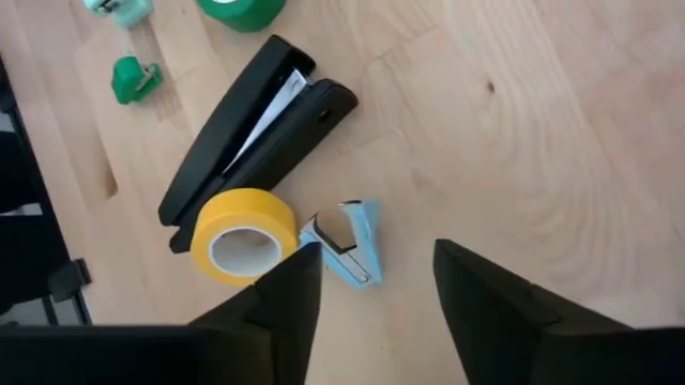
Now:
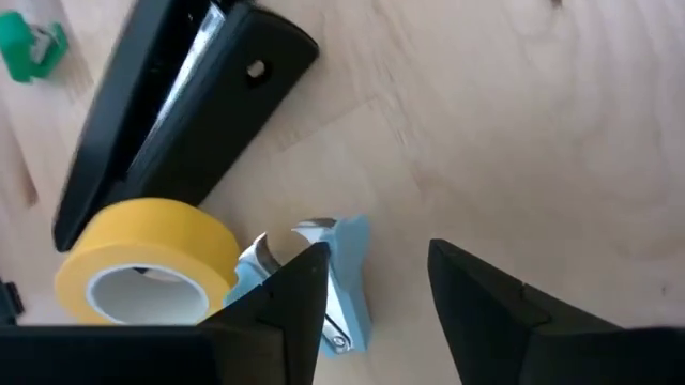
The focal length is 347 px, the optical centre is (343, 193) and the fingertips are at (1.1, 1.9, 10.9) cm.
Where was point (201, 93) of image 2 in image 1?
[295, 126]
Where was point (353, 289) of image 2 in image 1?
[373, 242]
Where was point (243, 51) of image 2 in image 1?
[322, 105]
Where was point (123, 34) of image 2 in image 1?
[235, 84]
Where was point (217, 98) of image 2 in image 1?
[301, 129]
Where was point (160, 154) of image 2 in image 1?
[259, 161]
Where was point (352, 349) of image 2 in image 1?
[373, 283]
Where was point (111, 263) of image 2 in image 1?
[227, 227]
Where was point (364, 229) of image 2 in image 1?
[380, 206]
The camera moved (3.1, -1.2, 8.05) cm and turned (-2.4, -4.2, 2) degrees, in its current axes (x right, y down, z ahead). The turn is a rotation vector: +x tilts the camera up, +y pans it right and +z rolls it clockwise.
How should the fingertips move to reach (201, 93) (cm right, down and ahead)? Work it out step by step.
Match in image 1: (295, 126)
Lens distortion: small
With the camera's turn undone = (295, 126) rotated by (2.4, 4.2, -2) degrees = (318, 113)
Disparity in x = 318 − 201 = 117 px
Pixels from centre = 318 − 343 = -25 px
Depth = (focal length × move right − pixels from centre × move ahead) ÷ disparity = (347 × 3.1 − (-25) × 8.05) ÷ 117 = (1075.7 − (-201.25)) ÷ 117 = 1276.95 ÷ 117 = 10.9 cm
Right of the camera = (x − centre x) × depth ÷ focal length = (201 − 343) × 10.9 ÷ 347 = -4.5 cm
Down from the camera = (y − centre y) × depth ÷ focal length = (93 − 193) × 10.9 ÷ 347 = -3.1 cm
Offset = (right, down, depth) − fingertips = (-4.5, -3.1, 10.9) − (1.1, 1.9, 10.9) = (-5.6, -5.0, 0.0) cm
Between the fingers? no
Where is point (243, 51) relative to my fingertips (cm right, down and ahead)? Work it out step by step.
Match in image 1: (322, 105)
Lens distortion: small
With the camera's turn undone = (322, 105) rotated by (2.4, 4.2, -2) degrees = (344, 90)
Disparity in x = 344 − 243 = 101 px
Pixels from centre = 344 − 343 = 1 px
Depth = (focal length × move right − pixels from centre × move ahead) ÷ disparity = (347 × 3.1 − 1 × 8.05) ÷ 101 = (1075.7 − 8.05) ÷ 101 = 1067.65 ÷ 101 = 10.6 cm
Right of the camera = (x − centre x) × depth ÷ focal length = (243 − 343) × 10.6 ÷ 347 = -3.1 cm
Down from the camera = (y − centre y) × depth ÷ focal length = (51 − 193) × 10.6 ÷ 347 = -4.3 cm
Offset = (right, down, depth) − fingertips = (-3.1, -4.3, 10.6) − (1.1, 1.9, 10.9) = (-4.2, -6.2, -0.3) cm
Between the fingers? no
